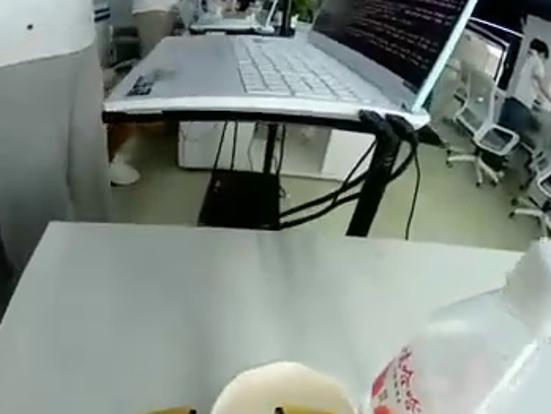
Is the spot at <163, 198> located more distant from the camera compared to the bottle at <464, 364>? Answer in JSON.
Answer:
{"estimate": true}
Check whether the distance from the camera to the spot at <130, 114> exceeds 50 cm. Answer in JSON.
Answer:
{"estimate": false}
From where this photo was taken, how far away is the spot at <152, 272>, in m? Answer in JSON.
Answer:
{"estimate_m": 0.264}
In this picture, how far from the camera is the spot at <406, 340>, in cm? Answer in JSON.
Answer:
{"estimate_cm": 25.4}
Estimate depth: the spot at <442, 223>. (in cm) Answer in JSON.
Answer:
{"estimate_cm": 191.2}
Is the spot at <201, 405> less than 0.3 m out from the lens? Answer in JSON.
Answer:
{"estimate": true}
